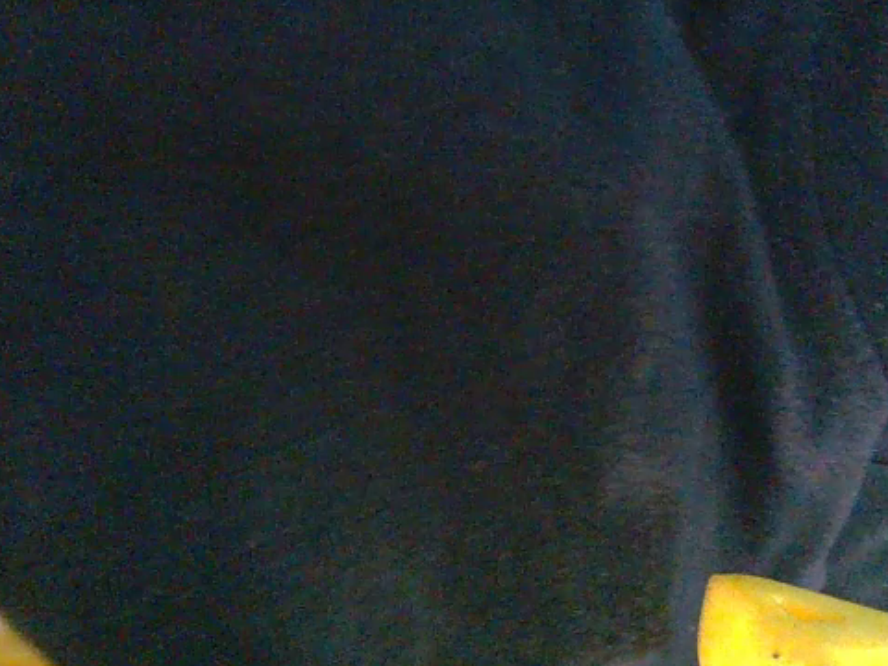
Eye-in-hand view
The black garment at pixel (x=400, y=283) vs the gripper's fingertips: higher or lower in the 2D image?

higher

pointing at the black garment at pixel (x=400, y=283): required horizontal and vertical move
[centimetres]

0.8 left; 3.9 up

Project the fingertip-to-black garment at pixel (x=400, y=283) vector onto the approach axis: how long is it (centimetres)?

1.7

